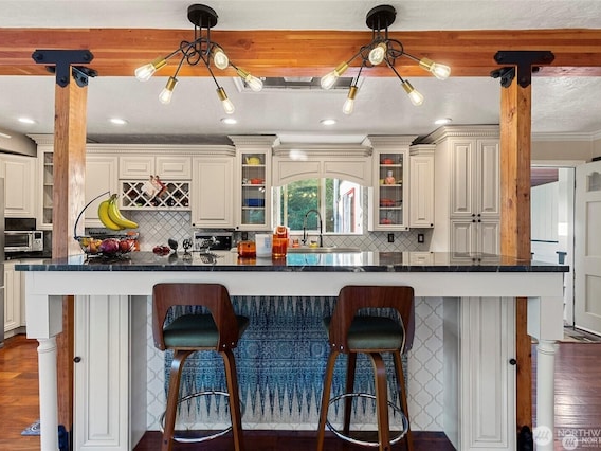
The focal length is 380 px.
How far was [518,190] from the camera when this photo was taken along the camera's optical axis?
2136 millimetres

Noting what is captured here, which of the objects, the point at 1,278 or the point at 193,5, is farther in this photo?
the point at 1,278

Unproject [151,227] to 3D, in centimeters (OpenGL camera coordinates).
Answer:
(-197, -2, -494)

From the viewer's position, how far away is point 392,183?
15.6ft

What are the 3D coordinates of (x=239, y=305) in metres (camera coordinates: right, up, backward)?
(-0.35, -0.46, -2.18)

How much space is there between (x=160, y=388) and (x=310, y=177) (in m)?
3.16

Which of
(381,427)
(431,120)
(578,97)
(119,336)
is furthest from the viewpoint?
(431,120)

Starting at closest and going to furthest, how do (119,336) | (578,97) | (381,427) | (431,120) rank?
1. (381,427)
2. (119,336)
3. (578,97)
4. (431,120)

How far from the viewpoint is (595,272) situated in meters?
4.51

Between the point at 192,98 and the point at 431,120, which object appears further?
the point at 431,120

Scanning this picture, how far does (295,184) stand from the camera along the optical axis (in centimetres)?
512

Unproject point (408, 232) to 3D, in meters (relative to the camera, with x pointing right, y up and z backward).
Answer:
(1.42, -0.09, -4.99)

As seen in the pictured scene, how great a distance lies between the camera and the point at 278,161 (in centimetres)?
476

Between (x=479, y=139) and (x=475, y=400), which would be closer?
(x=475, y=400)

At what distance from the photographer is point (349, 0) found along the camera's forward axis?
75.6 inches

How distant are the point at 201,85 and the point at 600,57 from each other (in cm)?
266

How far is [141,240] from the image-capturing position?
4.91 meters

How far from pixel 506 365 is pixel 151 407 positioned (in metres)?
2.03

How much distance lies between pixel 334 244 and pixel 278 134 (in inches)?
62.7

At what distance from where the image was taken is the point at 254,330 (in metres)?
2.20

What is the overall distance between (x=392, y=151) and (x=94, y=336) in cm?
385

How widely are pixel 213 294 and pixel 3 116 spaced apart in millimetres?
3818

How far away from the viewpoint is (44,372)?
69.1 inches
